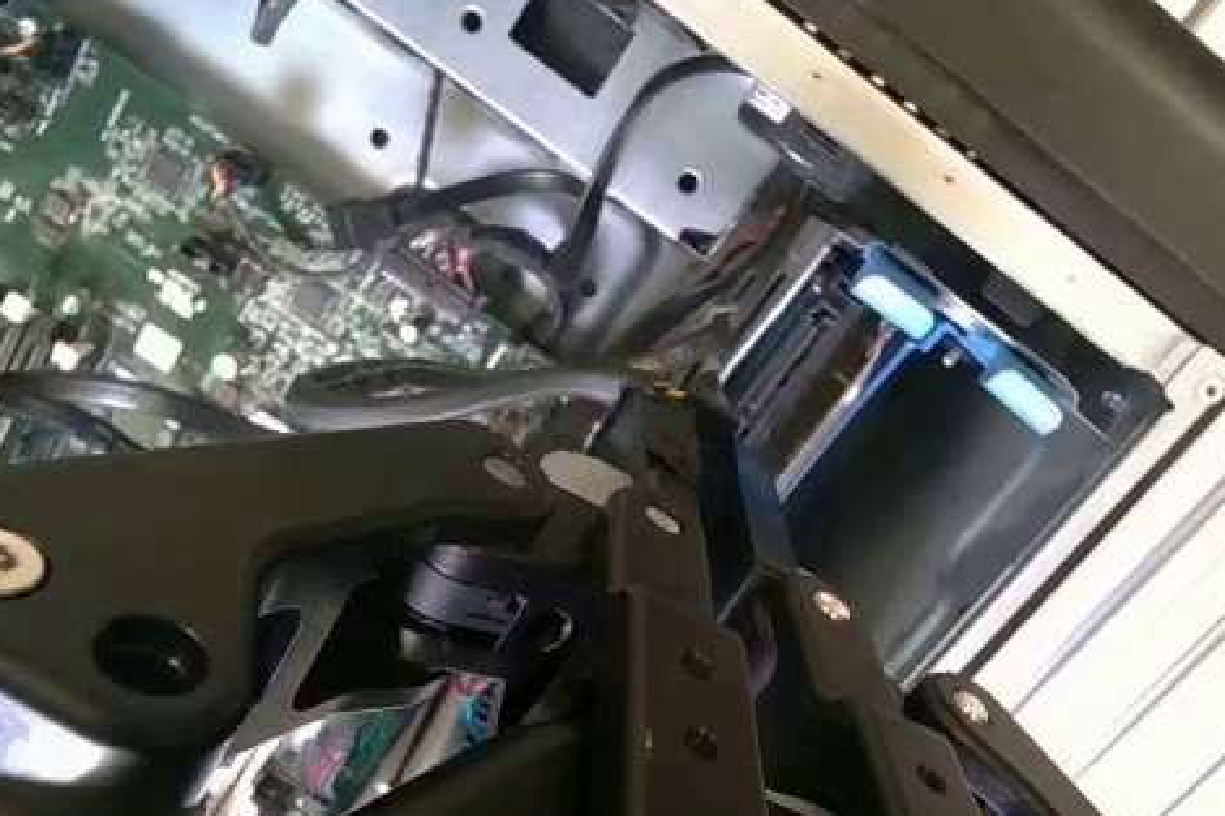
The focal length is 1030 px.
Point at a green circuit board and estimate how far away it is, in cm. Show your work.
Pixel: (76, 204)
Opposite edges: (81, 327), (200, 116)
Apparent size = sqrt((200 - 81)^2 + (327 - 116)^2) = 242 px
True size ≈ 8.2 cm
Distance = focal length * true size / apparent size = 1030 * 8.2 / 242 = 34.9 cm
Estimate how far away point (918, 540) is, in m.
0.260
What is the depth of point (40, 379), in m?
0.227
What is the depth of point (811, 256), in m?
0.200
